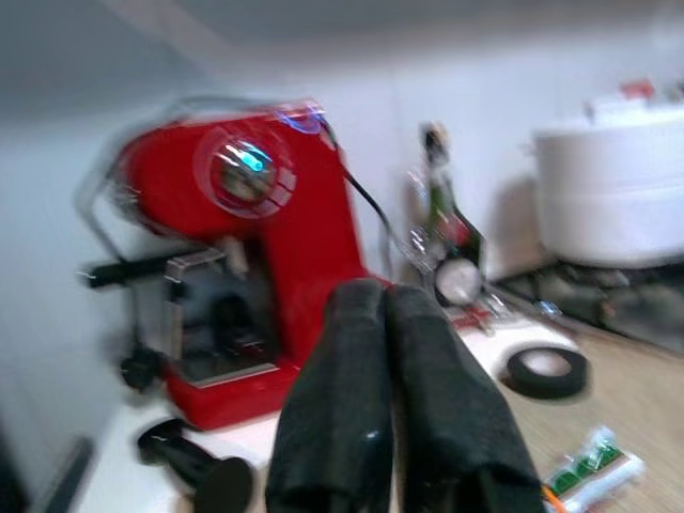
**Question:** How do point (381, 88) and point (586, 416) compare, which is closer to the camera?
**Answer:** Point (586, 416)

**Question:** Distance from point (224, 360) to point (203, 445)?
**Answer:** 3.1 in

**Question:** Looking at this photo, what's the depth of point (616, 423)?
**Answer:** 11.9 in

